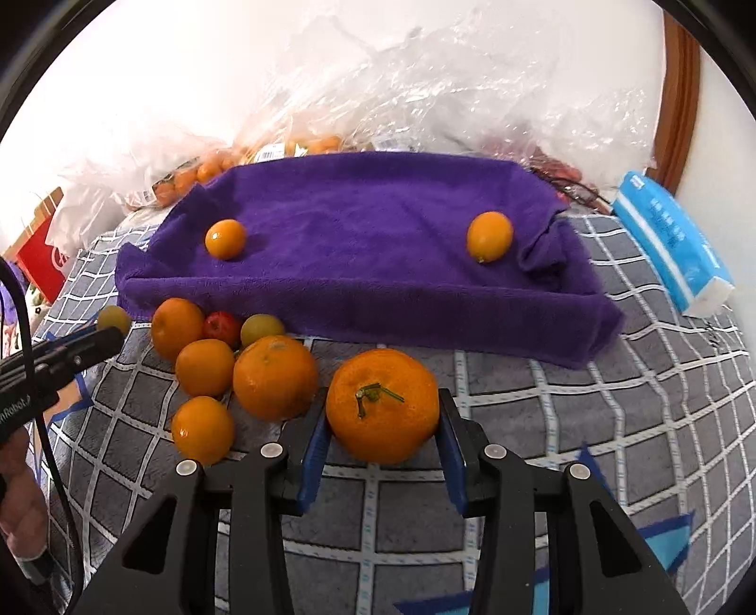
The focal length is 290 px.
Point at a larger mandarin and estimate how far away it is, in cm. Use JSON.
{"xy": [383, 407], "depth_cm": 9.1}
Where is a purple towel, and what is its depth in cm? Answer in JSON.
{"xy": [378, 213], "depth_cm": 24.1}
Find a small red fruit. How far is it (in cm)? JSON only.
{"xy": [221, 328], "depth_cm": 14.8}
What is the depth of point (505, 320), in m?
0.137
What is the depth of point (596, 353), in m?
0.140
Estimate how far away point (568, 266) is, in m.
0.158
